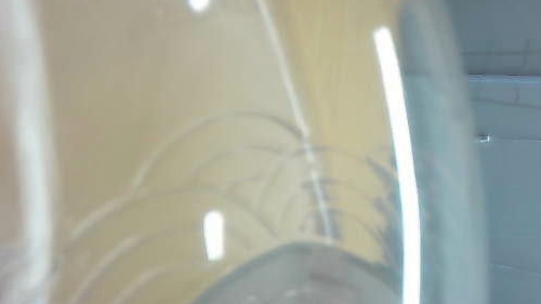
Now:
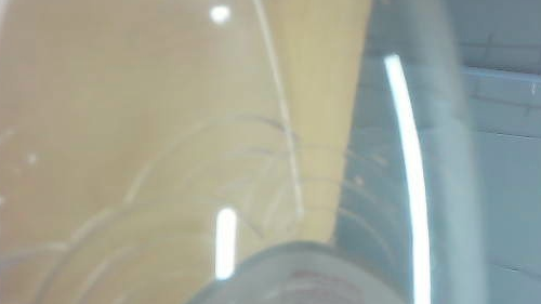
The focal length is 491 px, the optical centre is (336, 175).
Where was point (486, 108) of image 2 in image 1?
[528, 115]
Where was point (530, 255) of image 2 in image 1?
out of view
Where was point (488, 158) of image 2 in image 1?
[534, 166]
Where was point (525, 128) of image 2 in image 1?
out of view
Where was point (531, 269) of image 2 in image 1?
out of view
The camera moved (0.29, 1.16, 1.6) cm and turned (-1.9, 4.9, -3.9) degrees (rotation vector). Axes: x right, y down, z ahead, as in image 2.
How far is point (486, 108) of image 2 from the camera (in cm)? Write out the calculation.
Same point in image 1: (528, 115)
Lens distortion: small
Without the rotation = (528, 115) rotated by (1.9, -4.9, 3.9) degrees = (486, 112)
Shift in y = 112 - 108 = 4 px, too small to triangulate
Depth by eye: about 160.2 cm
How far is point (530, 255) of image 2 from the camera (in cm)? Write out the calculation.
Same point in image 1: out of view, so can't triangulate
Depth by eye: about 157.9 cm
